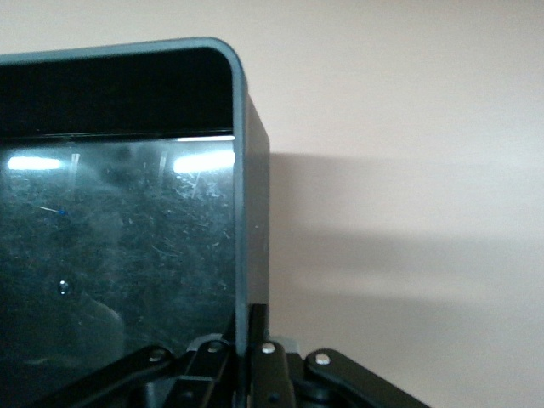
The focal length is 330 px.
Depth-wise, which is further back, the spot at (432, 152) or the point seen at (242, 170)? The spot at (432, 152).
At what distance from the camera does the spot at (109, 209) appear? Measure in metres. 0.230m.
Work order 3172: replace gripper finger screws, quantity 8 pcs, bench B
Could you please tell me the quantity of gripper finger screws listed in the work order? The work order lists 8 pcs of gripper finger screws.
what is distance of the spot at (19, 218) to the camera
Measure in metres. 0.236m.
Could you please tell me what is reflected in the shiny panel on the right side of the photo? The shiny panel is actually on the left side of the photo, and it reflects bright lights.
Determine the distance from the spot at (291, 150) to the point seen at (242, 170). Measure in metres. 0.166m.
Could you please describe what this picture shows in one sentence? A dark, box-like object with a rounded corner and a scratched, shiny panel stands in front of a pale wall, with black gripper parts at the bottom edge.
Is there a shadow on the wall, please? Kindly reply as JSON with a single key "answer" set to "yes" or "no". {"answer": "yes"}
